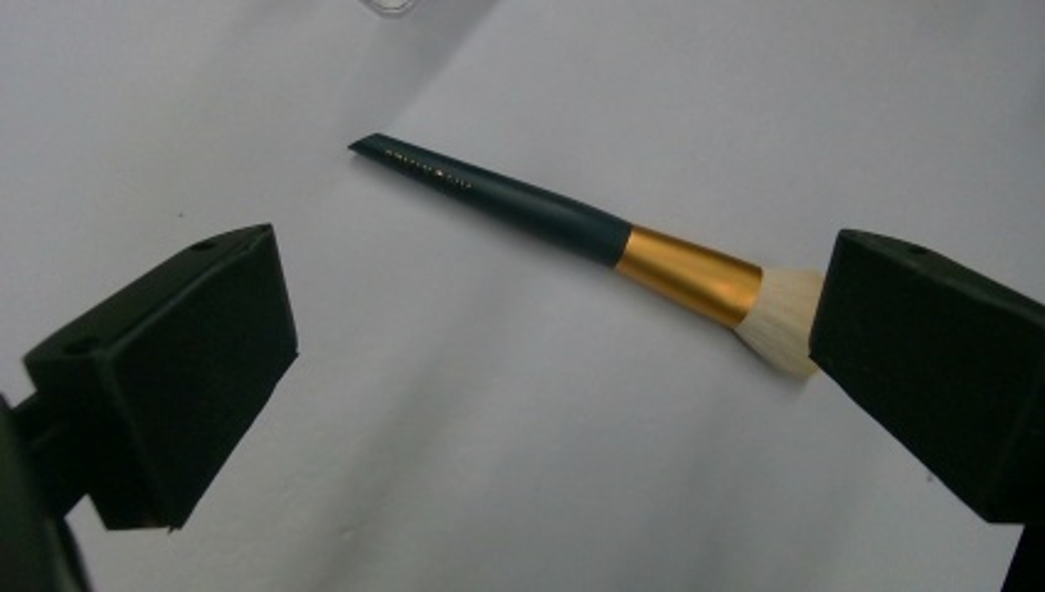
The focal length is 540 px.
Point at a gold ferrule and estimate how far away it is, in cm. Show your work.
Pixel: (713, 282)
Edges: (627, 242), (752, 301)
Size in pixels = √((752 − 627)² + (301 − 242)²) = 138 px
Actual size ≈ 4.5 cm
Depth = focal length × actual size / size in pixels = 540 × 4.5 / 138 = 17.6 cm
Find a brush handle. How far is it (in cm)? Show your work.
Pixel: (543, 213)
Edges: (368, 137), (624, 247)
Size in pixels = √((624 − 368)² + (247 − 137)²) = 279 px
Actual size ≈ 9.3 cm
Depth = focal length × actual size / size in pixels = 540 × 9.3 / 279 = 18.0 cm
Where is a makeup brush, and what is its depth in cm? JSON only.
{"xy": [760, 299], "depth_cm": 17.4}
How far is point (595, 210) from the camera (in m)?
0.179
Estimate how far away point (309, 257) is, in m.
0.176
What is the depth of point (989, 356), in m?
0.063
